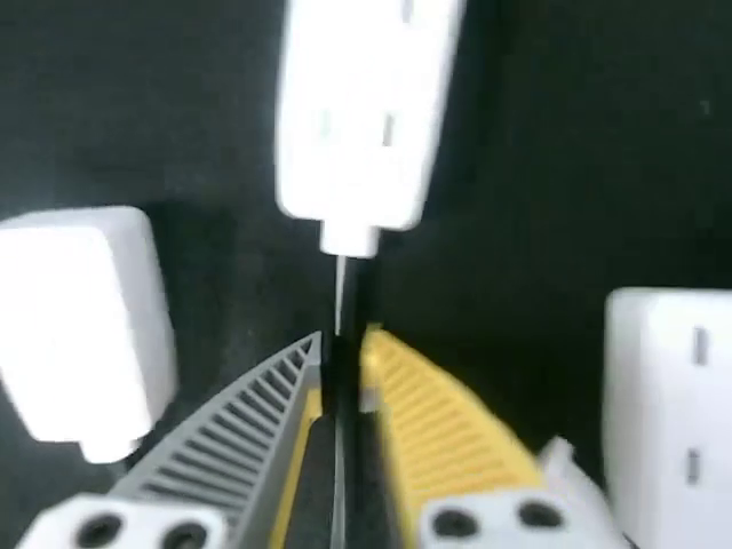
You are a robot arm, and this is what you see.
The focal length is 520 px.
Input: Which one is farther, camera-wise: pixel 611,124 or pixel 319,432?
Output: pixel 319,432
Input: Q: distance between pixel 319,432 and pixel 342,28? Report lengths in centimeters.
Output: 9.4cm
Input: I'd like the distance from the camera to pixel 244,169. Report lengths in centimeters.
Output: 11.9cm
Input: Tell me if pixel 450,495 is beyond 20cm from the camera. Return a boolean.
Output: false
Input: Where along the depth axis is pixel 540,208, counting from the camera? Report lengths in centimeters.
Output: 11.6cm
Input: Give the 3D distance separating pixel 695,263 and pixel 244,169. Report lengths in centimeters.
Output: 10.2cm
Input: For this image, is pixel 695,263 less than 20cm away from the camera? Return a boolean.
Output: true
